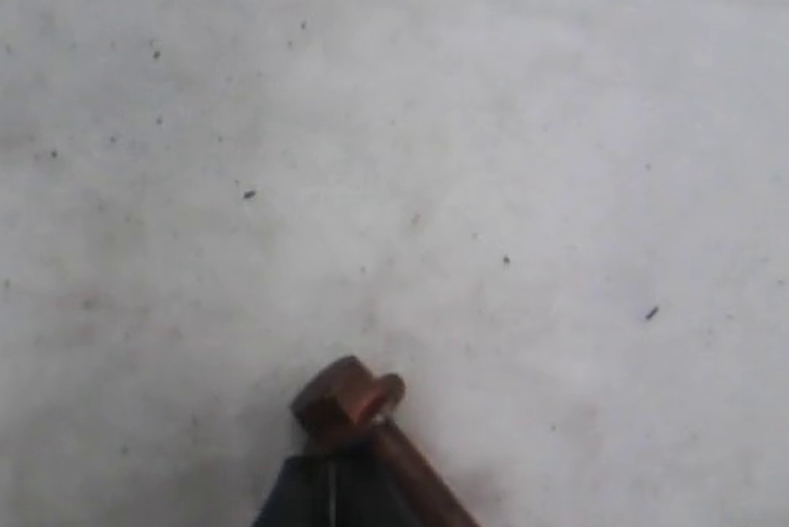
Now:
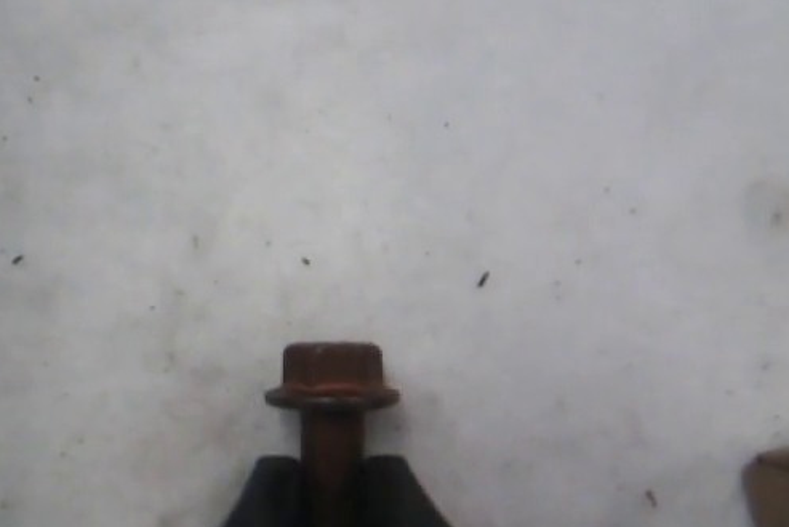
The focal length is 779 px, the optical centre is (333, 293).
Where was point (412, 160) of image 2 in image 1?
[613, 193]
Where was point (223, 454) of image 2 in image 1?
[400, 417]
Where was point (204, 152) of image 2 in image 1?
[436, 138]
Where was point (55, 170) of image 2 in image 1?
[300, 119]
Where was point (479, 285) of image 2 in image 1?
[647, 318]
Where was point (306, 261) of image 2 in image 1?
[506, 260]
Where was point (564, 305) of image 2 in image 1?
[712, 352]
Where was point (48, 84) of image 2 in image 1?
[310, 35]
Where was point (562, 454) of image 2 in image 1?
[684, 480]
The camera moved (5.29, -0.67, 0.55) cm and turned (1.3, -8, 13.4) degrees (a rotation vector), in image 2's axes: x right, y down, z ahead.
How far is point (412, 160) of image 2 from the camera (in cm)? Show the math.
In image 1: (613, 193)
Lens distortion: small
Without the rotation = (613, 193) rotated by (-1.3, 8, -13.4) degrees = (709, 127)
Parallax in x = 709 - 412 = 297 px
Pixels from centre = 709 - 333 = 376 px
Depth = (focal length * move right - pixels from centre * move ahead) / parallax = (779 * 5.29 - 376 * 0.55) / 297 = (4120.91 - 206.8) / 297 = 3914.11 / 297 = 13.2 cm
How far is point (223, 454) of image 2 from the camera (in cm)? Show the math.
In image 1: (400, 417)
Lens distortion: small
Without the rotation = (400, 417) rotated by (-1.3, 8, -13.4) degrees = (541, 406)
Parallax in x = 541 - 223 = 318 px
Pixels from centre = 541 - 333 = 208 px
Depth = (focal length * move right - pixels from centre * move ahead) / parallax = (779 * 5.29 - 208 * 0.55) / 318 = (4120.91 - 114.4) / 318 = 4006.51 / 318 = 12.6 cm
